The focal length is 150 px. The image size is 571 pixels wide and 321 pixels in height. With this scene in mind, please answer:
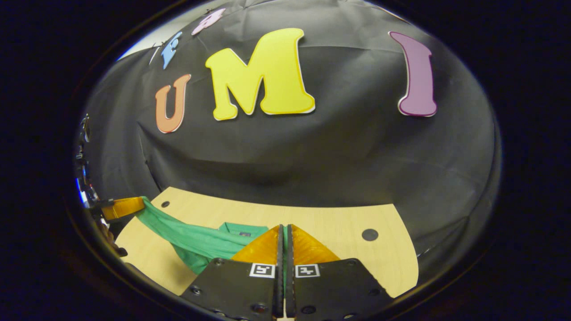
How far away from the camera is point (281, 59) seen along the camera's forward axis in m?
0.270

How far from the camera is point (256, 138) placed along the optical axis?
0.424 meters

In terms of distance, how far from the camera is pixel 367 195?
1.426 ft

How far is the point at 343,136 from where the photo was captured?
34.8cm

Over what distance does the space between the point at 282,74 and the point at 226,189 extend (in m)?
0.559

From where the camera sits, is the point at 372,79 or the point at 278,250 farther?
the point at 372,79

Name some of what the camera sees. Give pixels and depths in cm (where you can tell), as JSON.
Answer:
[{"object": "shirt", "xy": [196, 241]}, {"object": "table", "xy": [338, 223], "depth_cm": 40.2}]

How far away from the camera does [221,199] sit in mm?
548

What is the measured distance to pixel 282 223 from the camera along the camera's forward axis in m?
0.427

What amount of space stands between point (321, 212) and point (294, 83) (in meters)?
0.460

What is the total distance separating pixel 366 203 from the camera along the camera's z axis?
0.453m

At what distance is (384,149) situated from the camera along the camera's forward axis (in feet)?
1.087

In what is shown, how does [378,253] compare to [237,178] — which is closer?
[378,253]

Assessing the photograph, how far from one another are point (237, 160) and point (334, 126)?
347 mm

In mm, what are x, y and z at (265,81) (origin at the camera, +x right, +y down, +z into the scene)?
(-58, -251, 317)

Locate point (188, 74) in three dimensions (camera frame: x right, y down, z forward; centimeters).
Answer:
(-40.9, -42.4, 35.7)

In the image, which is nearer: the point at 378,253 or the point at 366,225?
the point at 378,253

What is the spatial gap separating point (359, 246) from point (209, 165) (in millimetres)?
639
